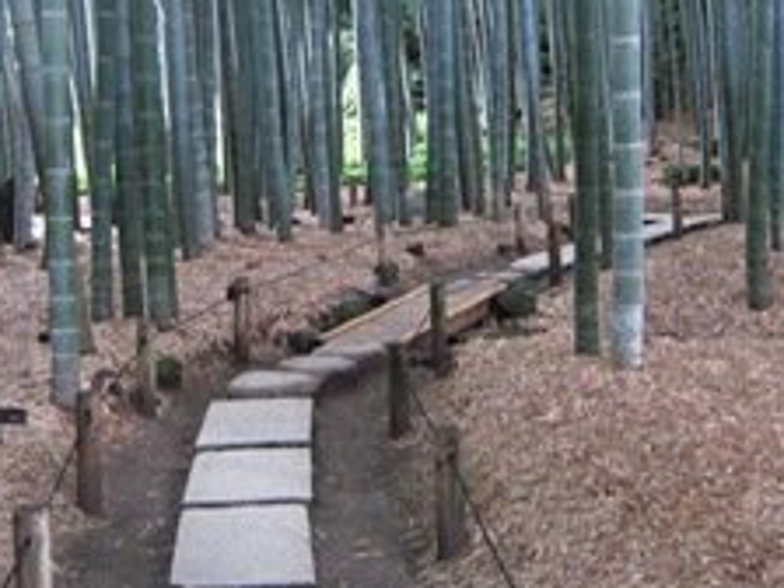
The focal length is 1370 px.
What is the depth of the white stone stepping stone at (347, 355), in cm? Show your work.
Edges: (316, 355), (386, 351)
True span ~ 26.6 cm
Span in pixels = sqrt((386 - 316)**2 + (355 - 351)**2) = 70 px
Distance from the camera = focal length * true span / span in pixels = 1370 * 26.6 / 70 = 520.6 cm
